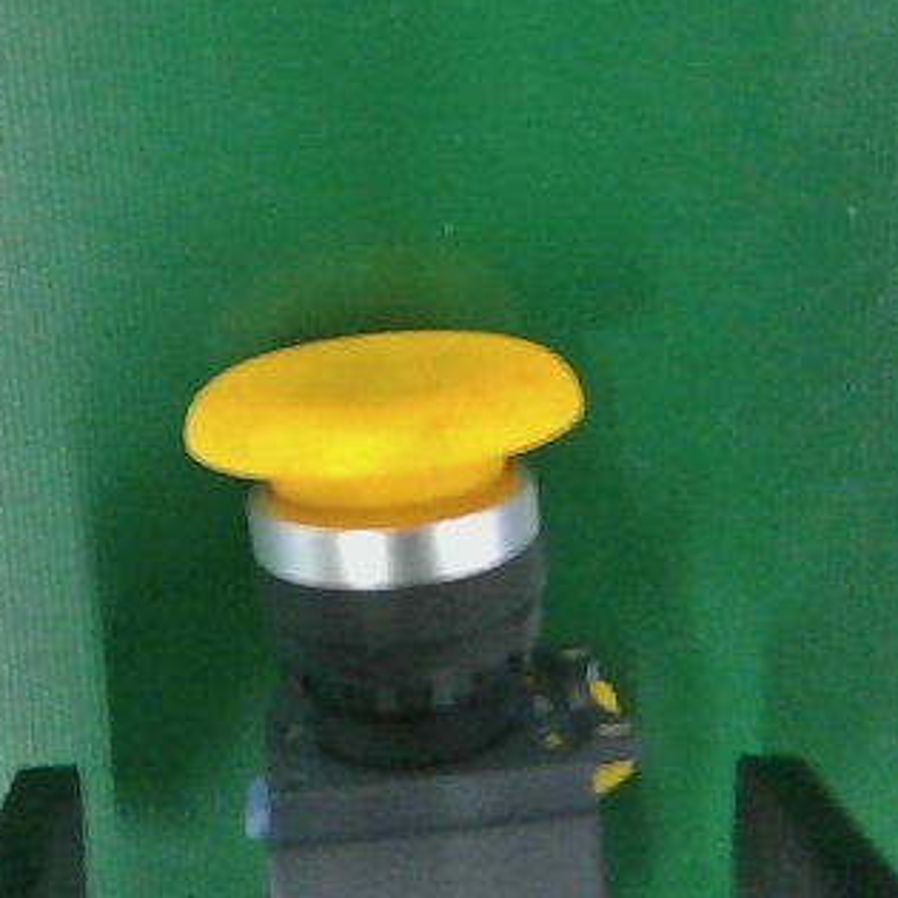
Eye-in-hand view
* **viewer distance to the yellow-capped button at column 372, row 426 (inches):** 5
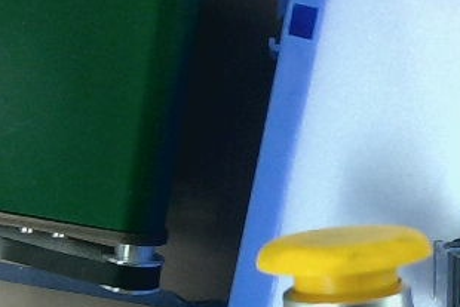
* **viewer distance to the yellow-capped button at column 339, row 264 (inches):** 6
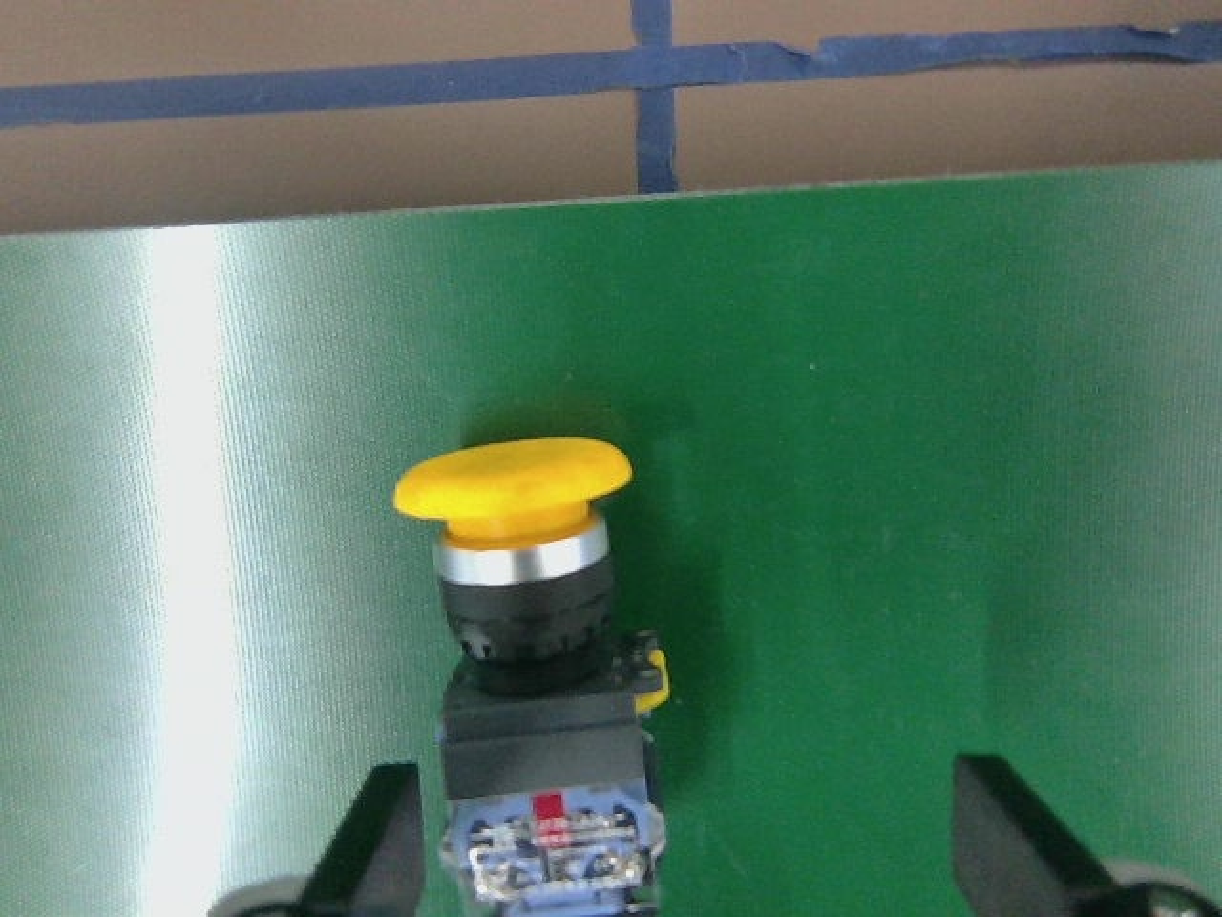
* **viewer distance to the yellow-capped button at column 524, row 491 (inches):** 6
